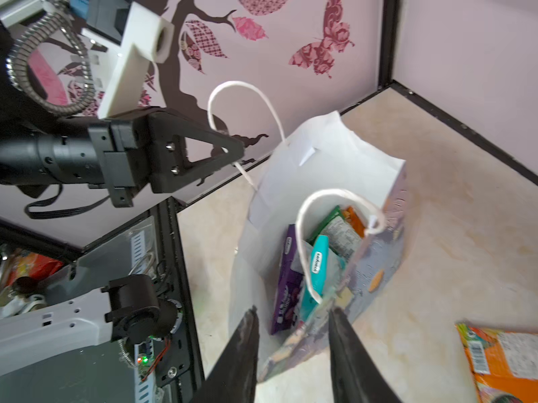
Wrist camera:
1. What do the fingertips have to move, sideways, up/down and forward/back, to reach the orange packet at 526,367?
right: 305mm, down: 233mm, forward: 100mm
2. distance from camera to the purple packet at 291,274?
~288mm
